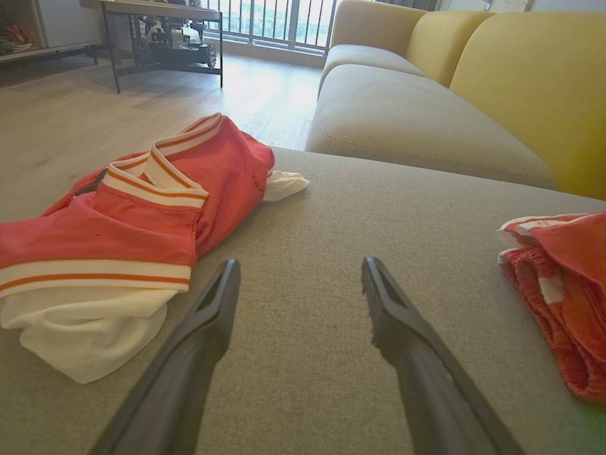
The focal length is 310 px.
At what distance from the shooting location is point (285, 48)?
368.3cm

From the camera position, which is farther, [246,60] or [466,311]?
[246,60]

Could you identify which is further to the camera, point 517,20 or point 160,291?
point 517,20

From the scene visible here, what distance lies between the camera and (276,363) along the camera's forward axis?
19.1 cm

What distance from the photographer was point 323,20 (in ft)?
11.53

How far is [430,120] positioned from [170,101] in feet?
5.26

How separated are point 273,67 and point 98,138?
2.31 m

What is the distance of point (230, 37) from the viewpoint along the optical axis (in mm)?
3692

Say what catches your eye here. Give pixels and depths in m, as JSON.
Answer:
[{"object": "yellow backrest", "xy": [557, 81], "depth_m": 0.801}]

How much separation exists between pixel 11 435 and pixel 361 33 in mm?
3030

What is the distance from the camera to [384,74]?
52.53 inches

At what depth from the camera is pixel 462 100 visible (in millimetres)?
1138

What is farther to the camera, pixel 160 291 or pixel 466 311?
pixel 466 311

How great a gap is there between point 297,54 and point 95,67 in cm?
211.9

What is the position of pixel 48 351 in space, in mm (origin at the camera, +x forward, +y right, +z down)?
(161, -140, 68)

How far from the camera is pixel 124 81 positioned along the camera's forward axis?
2.08 meters

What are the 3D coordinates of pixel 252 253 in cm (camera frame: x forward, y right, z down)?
(26.2, -4.3, 2.2)

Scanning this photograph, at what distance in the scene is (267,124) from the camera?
5.681 ft
